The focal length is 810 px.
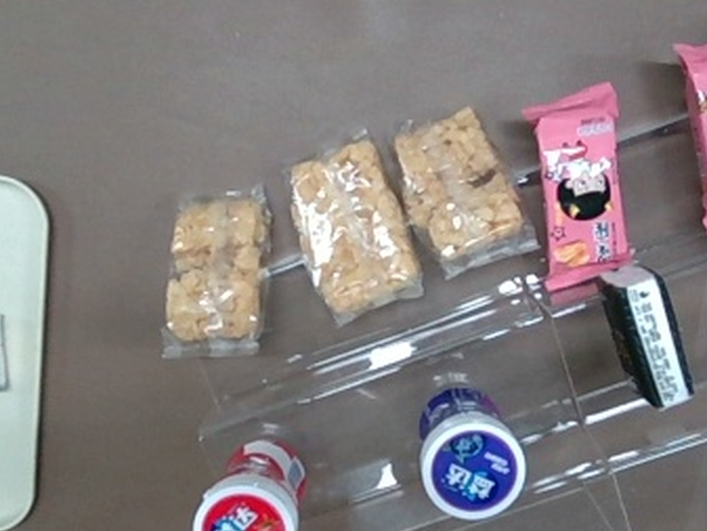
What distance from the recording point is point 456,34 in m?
0.563

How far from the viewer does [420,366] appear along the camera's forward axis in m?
0.585

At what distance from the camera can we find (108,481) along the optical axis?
0.606m

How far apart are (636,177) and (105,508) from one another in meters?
0.461

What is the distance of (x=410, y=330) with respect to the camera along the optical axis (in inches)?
22.90

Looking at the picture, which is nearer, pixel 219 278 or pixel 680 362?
pixel 680 362

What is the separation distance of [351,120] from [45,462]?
341 millimetres

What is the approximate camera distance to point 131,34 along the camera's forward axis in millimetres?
574

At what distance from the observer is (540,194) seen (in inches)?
22.27

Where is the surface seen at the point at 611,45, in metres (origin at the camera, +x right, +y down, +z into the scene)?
(0.178, -0.151, 0.559)

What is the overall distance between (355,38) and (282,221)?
0.135 meters

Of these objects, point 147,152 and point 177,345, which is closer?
point 177,345

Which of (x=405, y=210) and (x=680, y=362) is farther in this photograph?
(x=405, y=210)

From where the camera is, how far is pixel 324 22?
0.567m

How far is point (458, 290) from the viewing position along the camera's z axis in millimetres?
577

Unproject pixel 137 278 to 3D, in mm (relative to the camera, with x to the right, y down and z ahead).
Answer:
(-155, 10, 590)

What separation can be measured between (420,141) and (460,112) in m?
0.033

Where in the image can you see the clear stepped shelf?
[649, 450]
